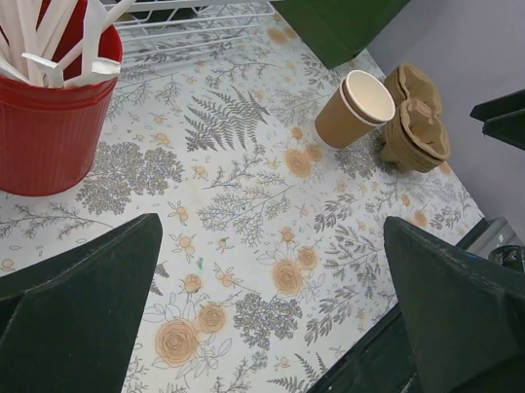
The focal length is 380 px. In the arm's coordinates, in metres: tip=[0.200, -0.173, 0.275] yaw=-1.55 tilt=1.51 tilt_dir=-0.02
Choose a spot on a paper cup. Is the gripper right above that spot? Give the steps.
Paper cup: pixel (339, 125)
Where the gripper would land: (121, 346)
Offset right in the picture ≈ 0.217 m
Offset up in the picture ≈ 0.305 m
Picture right, in the arm's axes = (cos(yaw), sin(yaw)) = (cos(-1.55), sin(-1.55)) = (0.021, -1.000)
Picture up, in the arm's axes = (-sin(yaw), cos(yaw)) = (1.000, 0.021)
Move = offset right × picture right + offset up × picture up = 0.217 × (0.021, -1.000) + 0.305 × (1.000, 0.021) = (0.310, -0.211) m
Goal = tip + move = (0.200, -0.173) + (0.310, -0.211) = (0.510, -0.384) m
Length of the move = √(0.310² + (-0.211)²) = 0.375 m
Lined up (within 0.02 m)? 0.375 ≥ 0.02, so no
